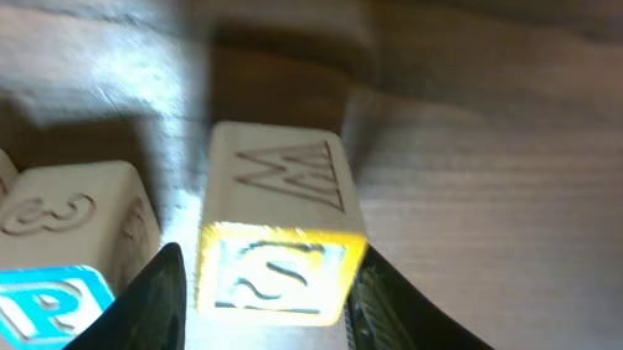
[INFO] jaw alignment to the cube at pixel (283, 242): Right 0.006 m, then up 0.023 m.
